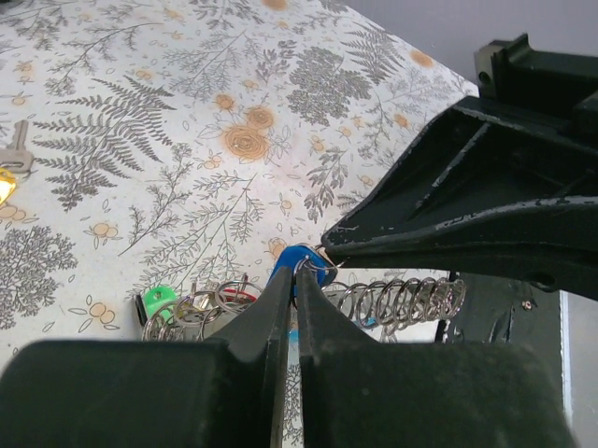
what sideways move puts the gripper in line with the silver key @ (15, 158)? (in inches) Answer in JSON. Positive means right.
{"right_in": -8}

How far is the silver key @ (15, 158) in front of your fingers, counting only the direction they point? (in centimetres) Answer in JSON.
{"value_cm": 13}

